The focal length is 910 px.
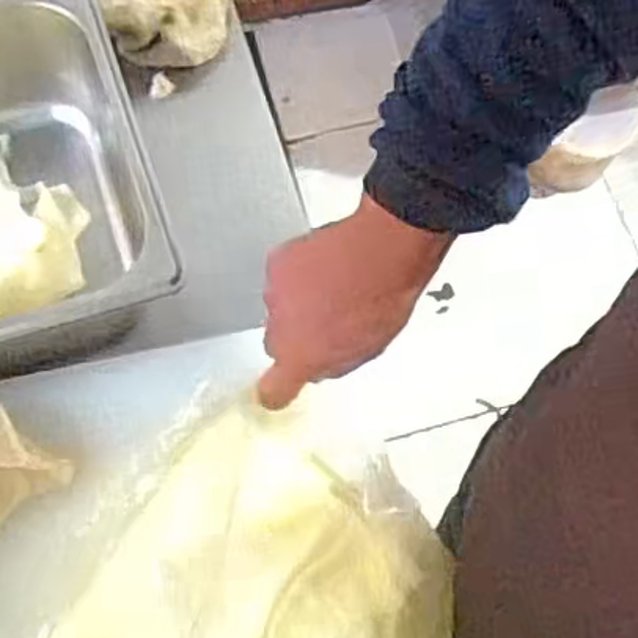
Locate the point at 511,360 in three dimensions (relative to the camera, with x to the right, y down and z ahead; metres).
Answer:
(0.329, 0.075, 1.568)

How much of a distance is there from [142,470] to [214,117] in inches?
33.73

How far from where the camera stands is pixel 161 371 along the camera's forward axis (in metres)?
0.66

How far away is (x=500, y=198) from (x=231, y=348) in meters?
0.24

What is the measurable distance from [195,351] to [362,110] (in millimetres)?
1101

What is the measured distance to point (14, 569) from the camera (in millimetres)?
587

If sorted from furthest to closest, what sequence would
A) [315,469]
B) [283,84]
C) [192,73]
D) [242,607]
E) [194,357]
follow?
1. [283,84]
2. [192,73]
3. [194,357]
4. [315,469]
5. [242,607]

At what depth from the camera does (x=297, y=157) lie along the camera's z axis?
167.7 centimetres

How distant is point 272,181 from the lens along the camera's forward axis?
142.3 cm

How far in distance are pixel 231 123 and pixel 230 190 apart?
3.83 inches

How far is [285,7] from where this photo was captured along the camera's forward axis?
1.68m

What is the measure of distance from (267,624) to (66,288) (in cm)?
29.4

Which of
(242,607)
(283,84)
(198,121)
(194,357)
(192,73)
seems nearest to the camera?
(242,607)

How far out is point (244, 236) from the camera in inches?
56.64

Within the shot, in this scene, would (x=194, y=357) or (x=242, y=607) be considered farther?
(x=194, y=357)

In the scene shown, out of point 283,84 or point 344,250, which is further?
point 283,84

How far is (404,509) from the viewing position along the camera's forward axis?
0.58 metres

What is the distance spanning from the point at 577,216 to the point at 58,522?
1.18 meters

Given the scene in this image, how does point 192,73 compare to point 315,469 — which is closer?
point 315,469

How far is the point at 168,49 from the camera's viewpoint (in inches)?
31.08

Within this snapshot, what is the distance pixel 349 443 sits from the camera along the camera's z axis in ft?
4.78

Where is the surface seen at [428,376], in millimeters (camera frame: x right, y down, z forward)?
(185, 101, 1548)

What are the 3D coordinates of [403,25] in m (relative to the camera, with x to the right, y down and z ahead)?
(0.147, -0.502, 1.696)
